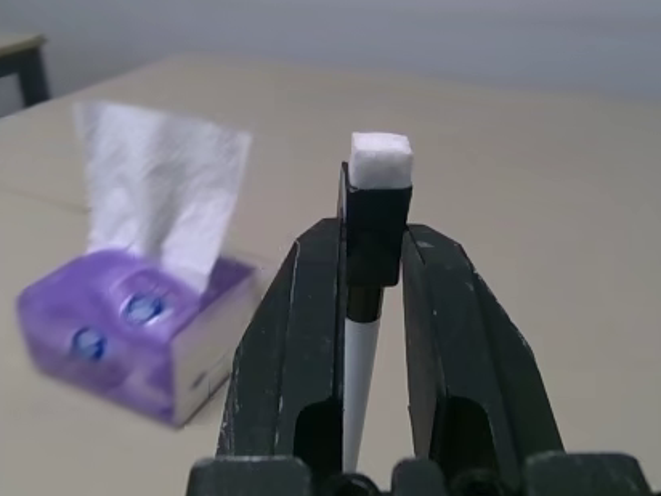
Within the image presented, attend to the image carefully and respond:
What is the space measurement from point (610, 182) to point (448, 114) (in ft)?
0.94

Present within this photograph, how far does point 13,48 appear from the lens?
1.45m

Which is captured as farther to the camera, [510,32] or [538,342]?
[510,32]

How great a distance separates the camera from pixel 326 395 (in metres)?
0.08

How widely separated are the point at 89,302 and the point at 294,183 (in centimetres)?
35.0

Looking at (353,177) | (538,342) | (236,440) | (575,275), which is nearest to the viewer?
(236,440)

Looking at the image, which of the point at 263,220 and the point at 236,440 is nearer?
the point at 236,440

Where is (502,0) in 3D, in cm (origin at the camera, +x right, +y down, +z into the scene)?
(34.1, -48.8, 122.0)

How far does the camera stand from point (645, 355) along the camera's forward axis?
1.448 feet

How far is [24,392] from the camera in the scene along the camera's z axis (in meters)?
0.41

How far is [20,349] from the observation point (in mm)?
446

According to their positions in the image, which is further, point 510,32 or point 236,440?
point 510,32

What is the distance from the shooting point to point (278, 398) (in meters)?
0.08

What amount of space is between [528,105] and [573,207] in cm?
36.2

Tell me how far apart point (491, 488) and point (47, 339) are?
0.37m

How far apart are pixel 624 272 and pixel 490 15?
0.86 metres

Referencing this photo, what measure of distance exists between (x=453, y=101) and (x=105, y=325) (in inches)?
29.05

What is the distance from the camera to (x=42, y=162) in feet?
2.49

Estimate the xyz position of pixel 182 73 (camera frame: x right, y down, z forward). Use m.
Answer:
(-0.281, -0.332, 1.168)

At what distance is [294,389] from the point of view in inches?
3.30

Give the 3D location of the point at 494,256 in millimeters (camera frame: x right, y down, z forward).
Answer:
(142, 6, 558)

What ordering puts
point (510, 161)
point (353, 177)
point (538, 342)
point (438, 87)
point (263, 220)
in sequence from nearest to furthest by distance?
point (353, 177), point (538, 342), point (263, 220), point (510, 161), point (438, 87)

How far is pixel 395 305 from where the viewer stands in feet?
1.60
